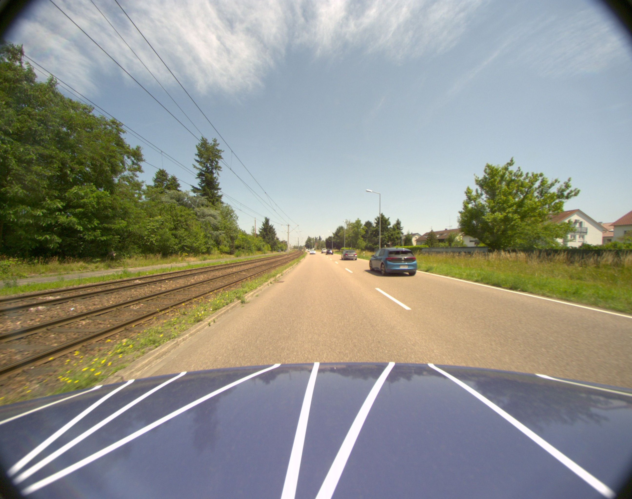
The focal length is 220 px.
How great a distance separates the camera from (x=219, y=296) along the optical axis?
322 inches

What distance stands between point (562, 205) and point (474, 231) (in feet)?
26.2

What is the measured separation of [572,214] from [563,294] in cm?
5795

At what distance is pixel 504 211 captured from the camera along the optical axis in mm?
23575

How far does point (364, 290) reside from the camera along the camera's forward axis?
882cm

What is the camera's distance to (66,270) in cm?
1449

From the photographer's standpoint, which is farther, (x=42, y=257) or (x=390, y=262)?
(x=42, y=257)

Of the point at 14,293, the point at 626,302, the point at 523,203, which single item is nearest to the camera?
the point at 626,302

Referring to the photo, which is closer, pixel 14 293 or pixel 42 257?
pixel 14 293

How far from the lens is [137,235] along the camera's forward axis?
21.1 m

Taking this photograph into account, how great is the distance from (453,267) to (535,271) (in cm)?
541

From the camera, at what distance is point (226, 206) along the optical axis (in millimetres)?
44881

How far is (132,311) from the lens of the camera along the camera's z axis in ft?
20.0

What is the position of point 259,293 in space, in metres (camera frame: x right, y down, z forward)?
(-2.20, 1.59, 8.40)

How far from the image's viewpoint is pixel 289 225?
51534mm

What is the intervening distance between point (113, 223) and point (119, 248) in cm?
503

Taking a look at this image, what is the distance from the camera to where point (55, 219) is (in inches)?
562

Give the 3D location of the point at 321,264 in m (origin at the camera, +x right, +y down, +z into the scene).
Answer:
(0.42, 1.33, 23.74)

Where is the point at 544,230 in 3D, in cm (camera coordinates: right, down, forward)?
(1998, -192, 1951)

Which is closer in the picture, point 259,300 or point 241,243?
point 259,300

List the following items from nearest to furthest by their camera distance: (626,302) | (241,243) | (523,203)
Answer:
1. (626,302)
2. (523,203)
3. (241,243)

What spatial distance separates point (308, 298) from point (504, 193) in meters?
26.8

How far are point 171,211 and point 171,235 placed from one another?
356cm
